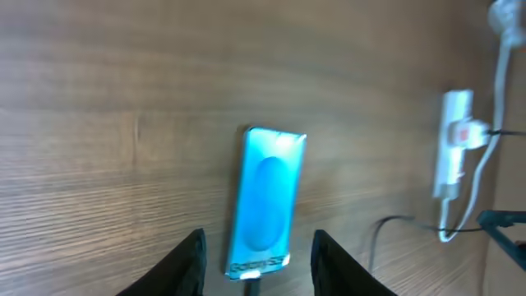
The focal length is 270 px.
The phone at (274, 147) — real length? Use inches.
~5.7 in
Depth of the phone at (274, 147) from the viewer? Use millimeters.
~260 mm
